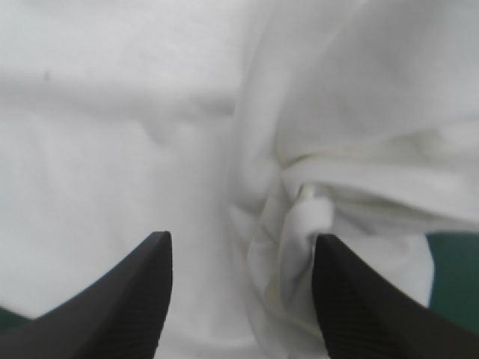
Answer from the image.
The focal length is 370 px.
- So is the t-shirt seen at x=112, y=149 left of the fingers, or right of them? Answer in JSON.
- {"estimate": "left"}
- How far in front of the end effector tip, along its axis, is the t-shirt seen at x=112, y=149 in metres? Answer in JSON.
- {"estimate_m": 0.066}
